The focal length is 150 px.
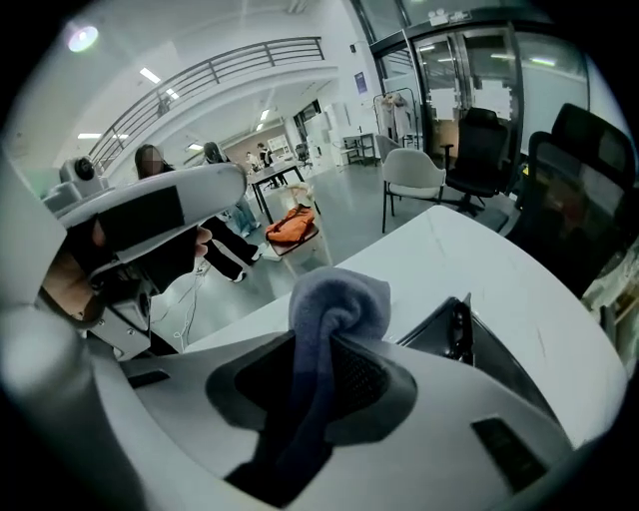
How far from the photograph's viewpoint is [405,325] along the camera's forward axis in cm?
17.6

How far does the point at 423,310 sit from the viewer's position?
0.180m

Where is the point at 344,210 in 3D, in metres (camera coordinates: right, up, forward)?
(0.377, 0.657, 1.934)

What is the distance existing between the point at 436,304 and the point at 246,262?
1772 mm

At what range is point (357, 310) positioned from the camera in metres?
0.102

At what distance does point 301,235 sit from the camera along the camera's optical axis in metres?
0.963

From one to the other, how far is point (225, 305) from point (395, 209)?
2165 millimetres

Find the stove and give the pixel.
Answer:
(460, 335)

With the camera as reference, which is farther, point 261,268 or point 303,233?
point 261,268

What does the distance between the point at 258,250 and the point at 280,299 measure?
5.388 ft

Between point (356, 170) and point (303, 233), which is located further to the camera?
point (356, 170)

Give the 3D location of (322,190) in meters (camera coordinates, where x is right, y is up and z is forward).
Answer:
(0.122, 1.320, 2.716)

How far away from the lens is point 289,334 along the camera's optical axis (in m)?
0.092

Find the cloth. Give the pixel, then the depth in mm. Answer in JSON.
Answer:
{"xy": [337, 305], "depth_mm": 102}

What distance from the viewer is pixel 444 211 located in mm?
297

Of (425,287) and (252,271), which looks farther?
(252,271)

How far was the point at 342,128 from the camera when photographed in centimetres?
310.9

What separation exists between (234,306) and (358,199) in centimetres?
206.4

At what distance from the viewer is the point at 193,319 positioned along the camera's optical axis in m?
1.328
